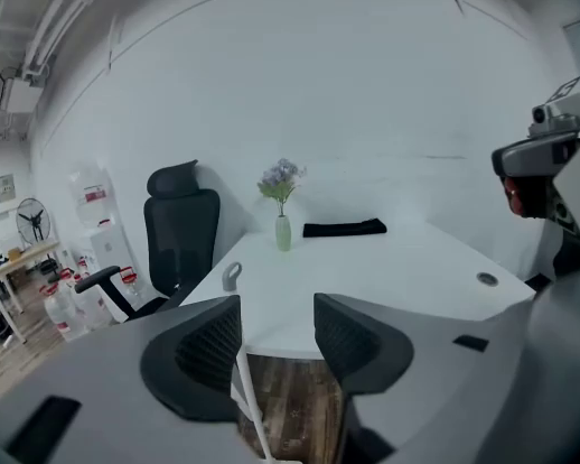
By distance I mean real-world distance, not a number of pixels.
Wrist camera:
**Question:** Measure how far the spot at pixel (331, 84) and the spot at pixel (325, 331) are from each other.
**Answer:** ~0.863 metres

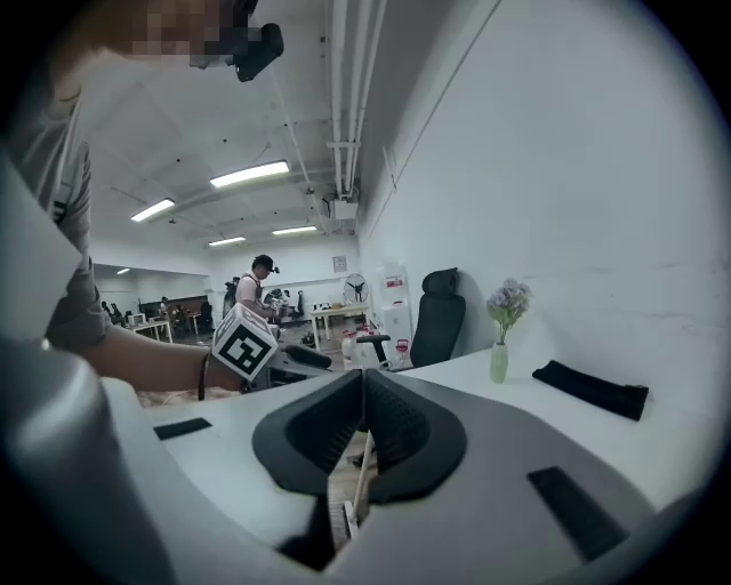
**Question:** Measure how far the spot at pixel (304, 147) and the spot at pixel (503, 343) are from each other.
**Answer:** ~3.742 metres

